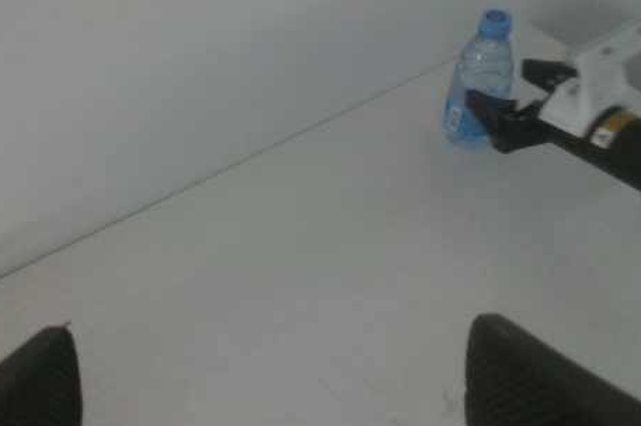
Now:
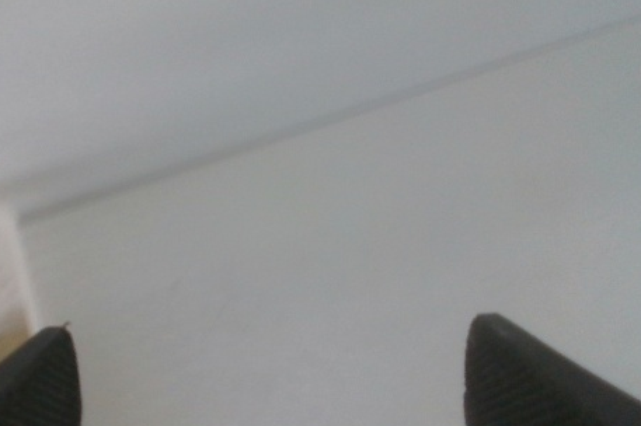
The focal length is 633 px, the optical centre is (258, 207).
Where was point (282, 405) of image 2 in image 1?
[196, 412]
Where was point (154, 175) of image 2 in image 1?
[72, 241]
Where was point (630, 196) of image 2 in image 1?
[459, 201]
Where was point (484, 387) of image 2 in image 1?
on the gripper
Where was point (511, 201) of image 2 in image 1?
[367, 218]
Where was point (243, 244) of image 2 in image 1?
[153, 286]
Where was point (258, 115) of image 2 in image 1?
[153, 178]
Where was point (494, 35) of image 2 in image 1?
[338, 89]
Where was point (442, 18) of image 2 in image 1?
[290, 81]
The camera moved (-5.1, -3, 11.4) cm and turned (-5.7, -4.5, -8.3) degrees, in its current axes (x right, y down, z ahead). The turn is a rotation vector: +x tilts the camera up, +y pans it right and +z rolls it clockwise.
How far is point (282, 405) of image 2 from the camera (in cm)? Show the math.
In image 1: (196, 412)
Lens distortion: small
With the camera's turn undone = (196, 412) rotated by (5.7, 4.5, 8.3) degrees = (223, 336)
Shift in y = 336 - 405 = -69 px
Pixels from centre = 336 - 207 = 129 px
Depth = (focal length * move down - pixels from centre * move ahead) / shift = (633 * (-3) - 129 * 11.4) / (-69) = (-1899 - 1470.6) / (-69) = -3369.6 / (-69) = 48.8 cm
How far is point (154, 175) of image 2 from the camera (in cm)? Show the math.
In image 1: (72, 241)
Lens distortion: small
With the camera's turn undone = (72, 241) rotated by (5.7, 4.5, 8.3) degrees = (126, 155)
Shift in x = 126 - 154 = -28 px
Pixels from centre = 126 - 258 = -132 px
Depth = (focal length * move right - pixels from centre * move ahead) / shift = (633 * (-5.1) - (-132) * 11.4) / (-28) = (-3228.3 - (-1504.8)) / (-28) = -1723.5 / (-28) = 61.6 cm
